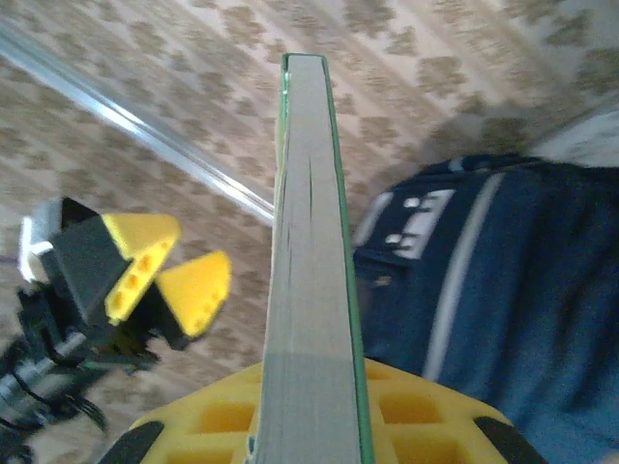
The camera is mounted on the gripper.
**Question:** How far back from the lens is point (473, 127), in m?
**Answer:** That's 0.579 metres.

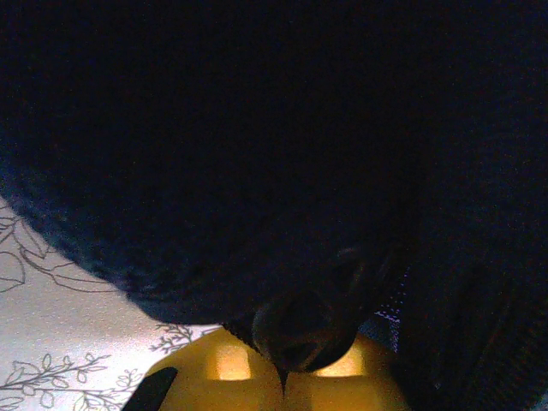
**Question:** How far back from the lens is point (123, 348), in m?
**Answer:** That's 0.088 metres.

